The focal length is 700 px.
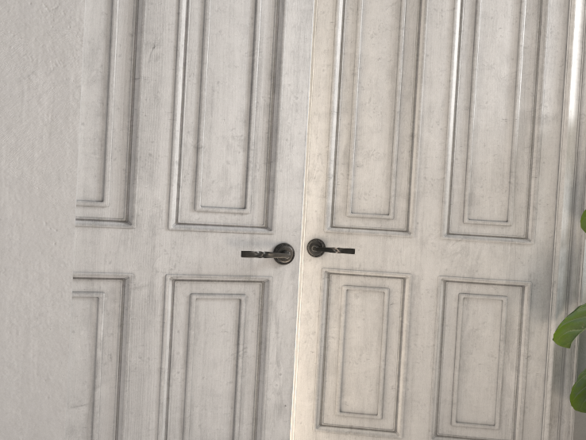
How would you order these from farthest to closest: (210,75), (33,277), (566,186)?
(566,186) > (210,75) > (33,277)

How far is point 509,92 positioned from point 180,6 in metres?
1.37

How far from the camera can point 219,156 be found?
8.29 ft

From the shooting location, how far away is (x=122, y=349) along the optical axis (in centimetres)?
246

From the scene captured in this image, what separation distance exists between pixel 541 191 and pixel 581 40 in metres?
0.64

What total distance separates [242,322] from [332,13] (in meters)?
1.35

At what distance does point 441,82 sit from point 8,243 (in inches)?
69.8

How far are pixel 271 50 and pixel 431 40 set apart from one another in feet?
2.48

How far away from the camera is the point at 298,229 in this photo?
2.59 metres

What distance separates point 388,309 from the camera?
2977 millimetres

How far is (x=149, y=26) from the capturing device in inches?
95.5

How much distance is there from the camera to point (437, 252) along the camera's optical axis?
9.59ft

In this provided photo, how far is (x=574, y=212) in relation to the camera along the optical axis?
2.84m

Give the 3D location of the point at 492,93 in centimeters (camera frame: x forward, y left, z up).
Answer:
(290, -83, 53)

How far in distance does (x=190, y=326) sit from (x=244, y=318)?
0.20 meters

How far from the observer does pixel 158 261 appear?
246 centimetres

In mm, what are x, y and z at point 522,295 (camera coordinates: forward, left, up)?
(2892, -955, -315)

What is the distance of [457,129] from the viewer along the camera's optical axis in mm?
2919

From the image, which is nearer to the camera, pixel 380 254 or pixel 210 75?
pixel 210 75

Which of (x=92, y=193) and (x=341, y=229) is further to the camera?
(x=341, y=229)

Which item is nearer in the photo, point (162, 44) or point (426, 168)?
point (162, 44)

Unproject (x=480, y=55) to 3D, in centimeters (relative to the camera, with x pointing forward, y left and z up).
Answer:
(290, -78, 68)

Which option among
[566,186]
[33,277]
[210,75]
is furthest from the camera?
[566,186]
